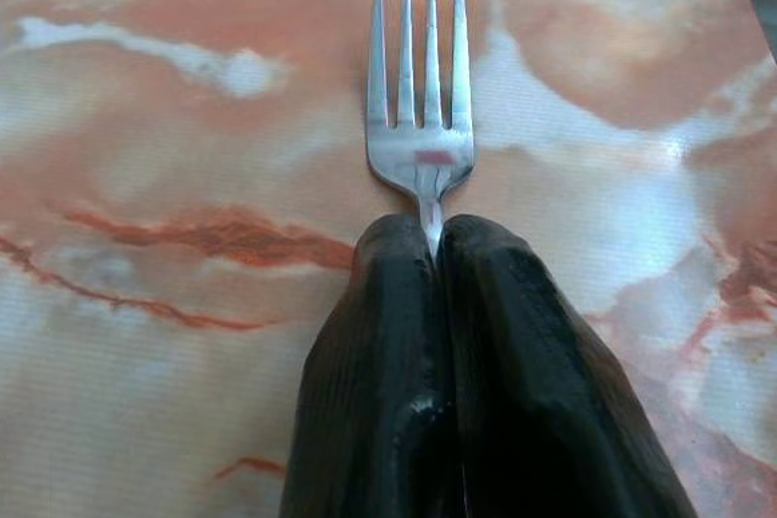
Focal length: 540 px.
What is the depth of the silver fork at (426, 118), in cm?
12.7
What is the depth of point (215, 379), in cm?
9.4
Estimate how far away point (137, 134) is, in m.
0.124
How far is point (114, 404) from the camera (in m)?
0.092
